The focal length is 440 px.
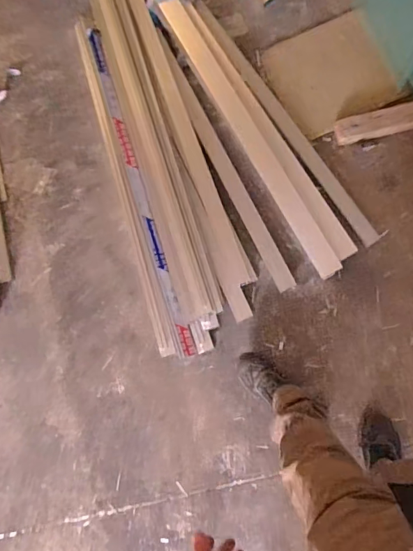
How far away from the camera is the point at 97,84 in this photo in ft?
4.57

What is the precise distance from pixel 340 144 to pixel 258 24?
1.673ft

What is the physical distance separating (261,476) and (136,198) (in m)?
0.87

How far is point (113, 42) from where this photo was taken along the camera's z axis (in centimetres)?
137.9

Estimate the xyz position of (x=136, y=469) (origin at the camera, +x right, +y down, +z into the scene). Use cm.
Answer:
(-19.9, 55.1, 124.5)

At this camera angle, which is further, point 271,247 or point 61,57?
point 61,57

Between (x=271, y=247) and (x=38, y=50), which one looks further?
(x=38, y=50)

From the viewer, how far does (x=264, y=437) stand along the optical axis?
1221mm

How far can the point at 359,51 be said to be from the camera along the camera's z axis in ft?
4.68

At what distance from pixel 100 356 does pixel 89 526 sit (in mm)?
468

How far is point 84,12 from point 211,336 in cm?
114.1

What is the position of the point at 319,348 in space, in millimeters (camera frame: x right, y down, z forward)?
(321, 206, 1242)

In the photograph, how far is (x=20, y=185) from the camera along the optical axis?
140.8cm

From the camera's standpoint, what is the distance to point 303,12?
1440mm

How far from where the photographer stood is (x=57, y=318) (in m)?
1.35

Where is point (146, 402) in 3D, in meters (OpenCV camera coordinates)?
(-0.172, 0.366, 1.268)

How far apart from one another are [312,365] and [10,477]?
93.8cm

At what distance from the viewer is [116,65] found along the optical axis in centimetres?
137.0

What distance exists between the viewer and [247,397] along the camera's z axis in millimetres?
1241

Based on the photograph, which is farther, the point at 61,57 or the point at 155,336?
the point at 61,57

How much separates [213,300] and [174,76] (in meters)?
0.72
